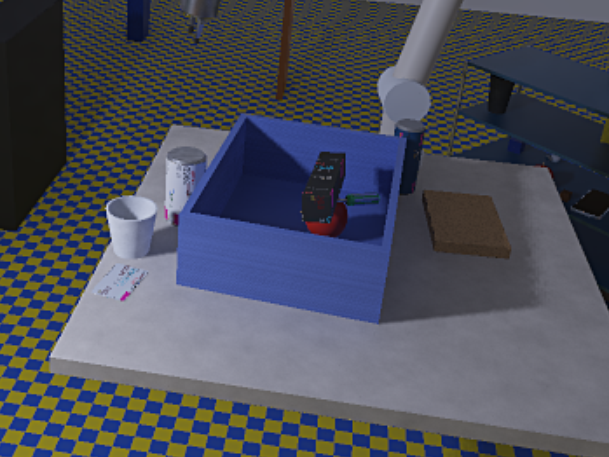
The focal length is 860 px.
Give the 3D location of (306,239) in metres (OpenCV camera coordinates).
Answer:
(0.002, 0.015, 1.207)

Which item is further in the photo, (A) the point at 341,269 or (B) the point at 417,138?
(B) the point at 417,138

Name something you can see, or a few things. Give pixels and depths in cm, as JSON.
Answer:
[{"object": "box", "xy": [465, 224], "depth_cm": 149.4}, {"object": "cup", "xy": [131, 232], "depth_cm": 129.4}, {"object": "can", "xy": [182, 178], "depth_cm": 137.7}]

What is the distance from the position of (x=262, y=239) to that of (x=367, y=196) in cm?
26.7

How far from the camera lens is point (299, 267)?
1231 mm

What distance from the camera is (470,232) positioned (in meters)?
1.47

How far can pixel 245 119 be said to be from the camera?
154.6cm

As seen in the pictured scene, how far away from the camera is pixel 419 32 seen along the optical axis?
157.0cm

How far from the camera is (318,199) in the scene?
4.209 feet

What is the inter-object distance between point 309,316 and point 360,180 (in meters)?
0.40

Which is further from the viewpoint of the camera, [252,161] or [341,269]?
[252,161]

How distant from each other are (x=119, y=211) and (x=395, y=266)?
1.461 feet

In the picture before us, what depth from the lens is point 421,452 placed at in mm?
2203

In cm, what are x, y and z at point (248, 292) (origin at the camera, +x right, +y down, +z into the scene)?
(-8.2, 9.3, 126.6)

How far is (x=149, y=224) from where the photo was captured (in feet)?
4.27

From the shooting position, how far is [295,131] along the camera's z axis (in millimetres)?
1554

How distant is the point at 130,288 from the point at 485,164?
826 mm

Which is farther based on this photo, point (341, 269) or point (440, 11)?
point (440, 11)
